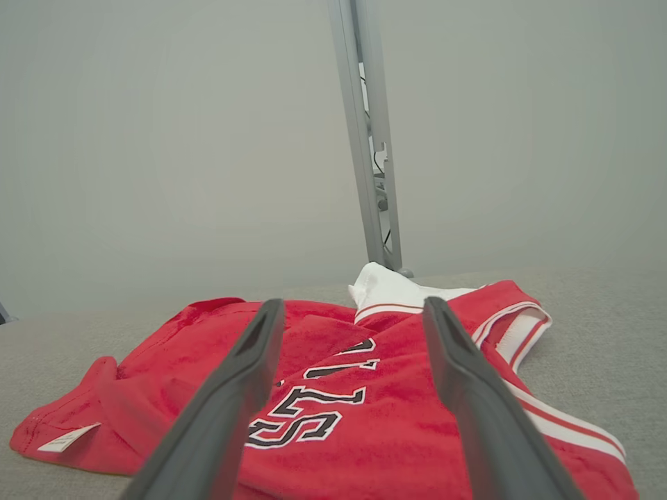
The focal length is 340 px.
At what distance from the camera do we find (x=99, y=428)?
0.770 ft

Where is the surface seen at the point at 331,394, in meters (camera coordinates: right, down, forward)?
(-0.001, 0.096, 0.220)

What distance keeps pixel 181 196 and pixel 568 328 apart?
2.215 feet

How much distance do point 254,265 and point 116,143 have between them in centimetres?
34.2

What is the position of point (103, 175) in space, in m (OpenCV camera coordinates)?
(-0.450, -0.146, 0.698)

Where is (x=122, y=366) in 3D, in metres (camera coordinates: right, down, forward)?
(-0.197, 0.109, 0.318)

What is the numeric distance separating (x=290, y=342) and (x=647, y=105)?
2.188 ft

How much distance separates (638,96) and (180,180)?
803 mm

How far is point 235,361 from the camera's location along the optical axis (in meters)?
0.08

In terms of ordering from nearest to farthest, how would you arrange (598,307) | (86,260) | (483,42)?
(598,307), (483,42), (86,260)

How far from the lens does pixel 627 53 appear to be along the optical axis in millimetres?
507

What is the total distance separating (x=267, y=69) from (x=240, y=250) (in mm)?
338

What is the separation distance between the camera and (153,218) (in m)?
0.72

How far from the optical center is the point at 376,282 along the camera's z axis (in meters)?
0.33

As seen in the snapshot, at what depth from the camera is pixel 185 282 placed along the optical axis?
762 mm

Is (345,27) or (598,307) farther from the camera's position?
(345,27)

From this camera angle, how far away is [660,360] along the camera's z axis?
223mm

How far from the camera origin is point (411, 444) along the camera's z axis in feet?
0.54

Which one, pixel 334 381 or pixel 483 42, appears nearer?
pixel 334 381

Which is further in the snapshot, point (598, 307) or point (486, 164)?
point (486, 164)

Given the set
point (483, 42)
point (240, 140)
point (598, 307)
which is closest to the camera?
point (598, 307)

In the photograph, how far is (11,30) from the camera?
24.35 inches

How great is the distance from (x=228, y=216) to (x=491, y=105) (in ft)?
1.70
